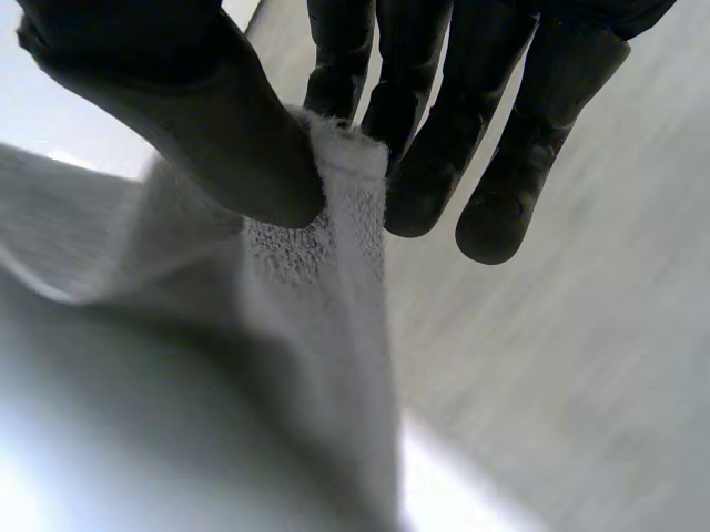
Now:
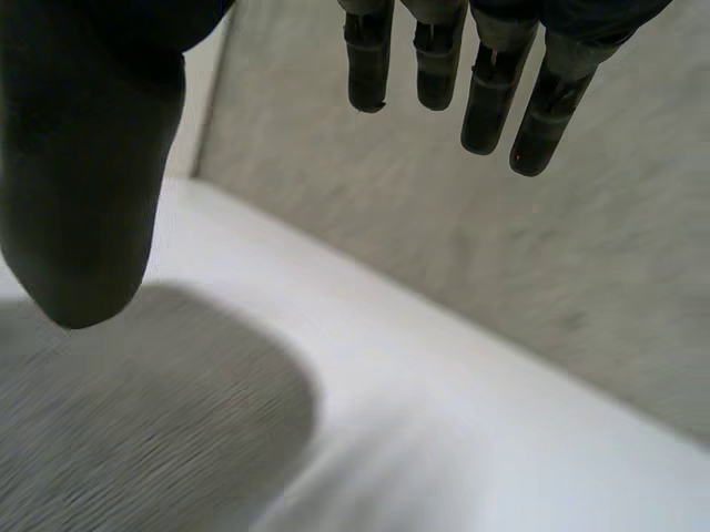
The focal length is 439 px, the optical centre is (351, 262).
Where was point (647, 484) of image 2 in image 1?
out of view
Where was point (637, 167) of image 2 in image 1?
[522, 293]
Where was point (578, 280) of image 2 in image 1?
[461, 388]
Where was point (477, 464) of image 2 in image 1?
out of view
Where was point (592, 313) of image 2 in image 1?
[469, 421]
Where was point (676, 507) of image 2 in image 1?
out of view
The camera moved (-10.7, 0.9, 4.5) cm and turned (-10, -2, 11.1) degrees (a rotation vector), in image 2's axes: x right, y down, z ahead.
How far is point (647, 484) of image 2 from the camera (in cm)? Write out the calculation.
Match in image 1: out of view, so can't triangulate
Depth ≈ 43.2 cm
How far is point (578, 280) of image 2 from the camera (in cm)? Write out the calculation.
Match in image 1: (461, 388)
Lens distortion: small
Corrected for the turn = (461, 388) rotated by (10, 2, -11.1) degrees = (488, 285)
Shift in x = 488 - 578 = -90 px
Pixels from centre = 488 - 351 = 137 px
Depth = (focal length * move right - pixels from centre * move ahead) / shift = (439 * (-10.7) - 137 * 4.5) / (-90) = (-4697.3 - 616.5) / (-90) = -5313.8 / (-90) = 59.0 cm
